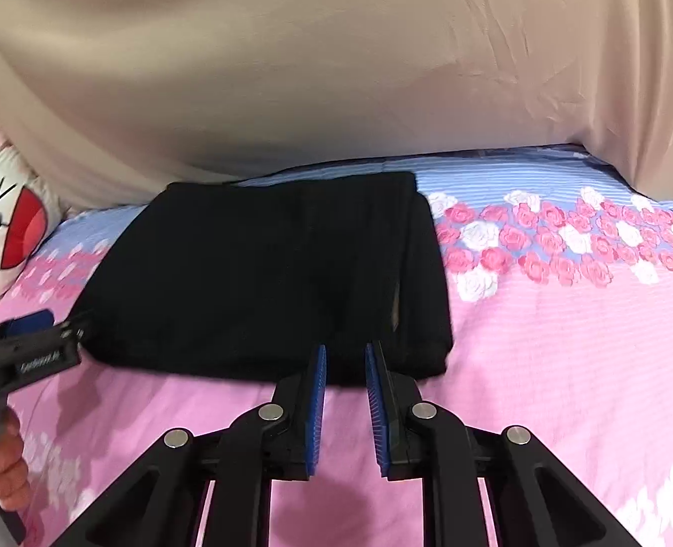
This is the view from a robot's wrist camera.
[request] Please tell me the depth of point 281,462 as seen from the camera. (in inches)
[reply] Its depth is about 2.5 in.
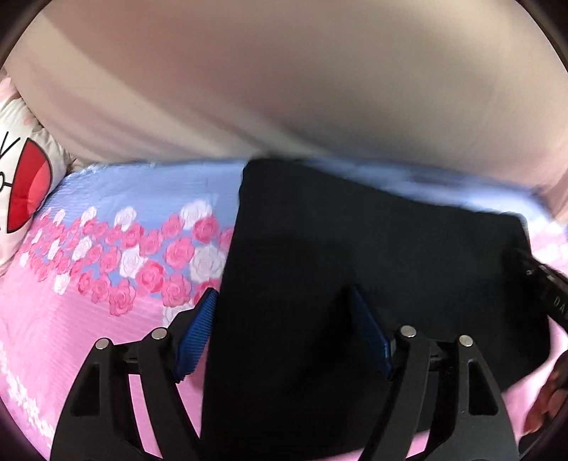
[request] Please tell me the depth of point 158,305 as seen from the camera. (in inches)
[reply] Its depth is about 6.2 in.
